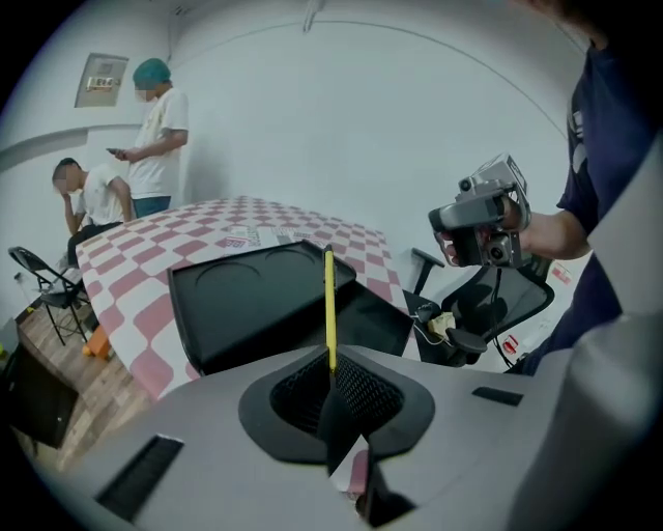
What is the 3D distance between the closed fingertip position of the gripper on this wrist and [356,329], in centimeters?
14.2

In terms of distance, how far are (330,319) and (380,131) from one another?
97.8 cm

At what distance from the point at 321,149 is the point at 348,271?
849 millimetres

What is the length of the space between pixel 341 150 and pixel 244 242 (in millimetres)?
765

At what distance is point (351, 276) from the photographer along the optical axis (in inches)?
10.20

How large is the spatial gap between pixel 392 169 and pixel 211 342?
98.0cm

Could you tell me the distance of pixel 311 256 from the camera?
0.939 ft

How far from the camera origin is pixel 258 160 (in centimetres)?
86.1

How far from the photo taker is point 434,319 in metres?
0.70

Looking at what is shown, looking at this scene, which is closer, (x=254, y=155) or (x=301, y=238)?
(x=301, y=238)

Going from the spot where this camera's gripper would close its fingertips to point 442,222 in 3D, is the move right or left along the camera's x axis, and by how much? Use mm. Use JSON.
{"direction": "right", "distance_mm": 103}

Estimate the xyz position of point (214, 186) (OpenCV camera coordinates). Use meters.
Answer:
(-0.923, -0.639, 1.000)

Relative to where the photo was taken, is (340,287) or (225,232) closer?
(340,287)

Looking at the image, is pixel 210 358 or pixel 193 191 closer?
pixel 210 358

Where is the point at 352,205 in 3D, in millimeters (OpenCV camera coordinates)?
(130, -358, 889)

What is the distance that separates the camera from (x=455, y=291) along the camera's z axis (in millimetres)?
894

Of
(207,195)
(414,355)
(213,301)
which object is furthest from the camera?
(207,195)

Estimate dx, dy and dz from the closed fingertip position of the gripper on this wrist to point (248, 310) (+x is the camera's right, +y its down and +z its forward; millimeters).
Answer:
(-96, -6, 42)

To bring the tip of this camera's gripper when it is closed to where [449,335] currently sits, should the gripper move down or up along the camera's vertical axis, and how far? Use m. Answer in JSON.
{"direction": "down", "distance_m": 0.191}

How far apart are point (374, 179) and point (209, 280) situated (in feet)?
2.94

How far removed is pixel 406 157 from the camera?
69.8 cm

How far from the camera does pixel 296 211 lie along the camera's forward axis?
2.850 feet

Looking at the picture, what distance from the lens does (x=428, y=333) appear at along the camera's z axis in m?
0.68

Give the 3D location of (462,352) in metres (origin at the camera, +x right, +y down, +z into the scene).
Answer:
(0.515, 0.336, 0.458)

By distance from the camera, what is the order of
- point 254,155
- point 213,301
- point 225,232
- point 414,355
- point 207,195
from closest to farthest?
point 213,301 → point 414,355 → point 225,232 → point 254,155 → point 207,195

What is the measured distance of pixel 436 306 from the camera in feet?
2.95

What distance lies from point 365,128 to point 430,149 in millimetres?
373
